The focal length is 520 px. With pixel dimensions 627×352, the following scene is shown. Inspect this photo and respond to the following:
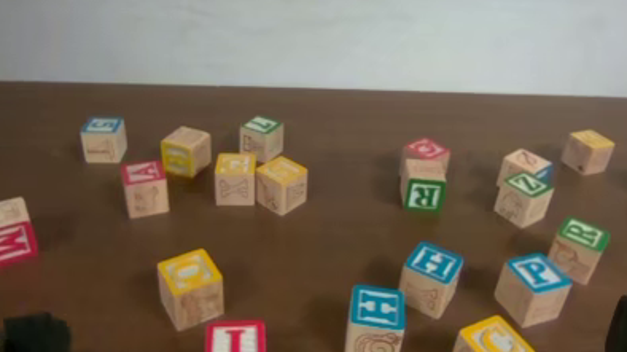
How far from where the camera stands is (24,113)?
535 mm

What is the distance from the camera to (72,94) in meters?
0.58

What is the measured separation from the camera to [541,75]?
2.118 ft

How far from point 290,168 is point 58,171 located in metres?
0.20

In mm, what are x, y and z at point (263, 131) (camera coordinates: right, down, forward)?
(-45, -40, 464)

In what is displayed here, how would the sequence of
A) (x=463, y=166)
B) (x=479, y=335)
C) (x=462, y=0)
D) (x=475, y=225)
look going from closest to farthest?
(x=479, y=335) < (x=475, y=225) < (x=463, y=166) < (x=462, y=0)

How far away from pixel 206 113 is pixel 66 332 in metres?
0.48

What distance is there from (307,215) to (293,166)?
41mm

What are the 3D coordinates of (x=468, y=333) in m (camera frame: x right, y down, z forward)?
(0.085, 0.086, 0.284)

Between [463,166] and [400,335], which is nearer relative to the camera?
[400,335]

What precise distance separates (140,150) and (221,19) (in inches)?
7.41

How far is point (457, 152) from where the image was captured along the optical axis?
0.52 meters

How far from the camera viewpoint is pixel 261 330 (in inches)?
10.96

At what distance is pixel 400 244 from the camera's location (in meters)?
0.39

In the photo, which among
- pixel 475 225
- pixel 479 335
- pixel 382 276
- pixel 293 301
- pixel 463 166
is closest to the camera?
pixel 479 335

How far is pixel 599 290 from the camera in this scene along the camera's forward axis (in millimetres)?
362

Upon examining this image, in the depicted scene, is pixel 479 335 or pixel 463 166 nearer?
pixel 479 335

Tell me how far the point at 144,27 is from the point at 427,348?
45.9cm

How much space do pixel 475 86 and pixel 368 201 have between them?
0.29 metres

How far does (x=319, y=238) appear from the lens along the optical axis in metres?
0.39

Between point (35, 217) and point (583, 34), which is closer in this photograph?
point (35, 217)

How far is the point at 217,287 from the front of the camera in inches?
12.23

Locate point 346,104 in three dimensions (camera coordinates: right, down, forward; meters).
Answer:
(0.038, -0.084, 0.600)
